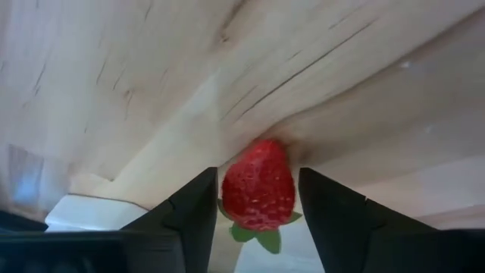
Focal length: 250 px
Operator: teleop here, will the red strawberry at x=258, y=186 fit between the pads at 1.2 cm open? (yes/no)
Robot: No
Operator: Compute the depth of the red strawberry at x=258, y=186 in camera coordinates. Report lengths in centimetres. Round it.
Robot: Approx. 10 cm
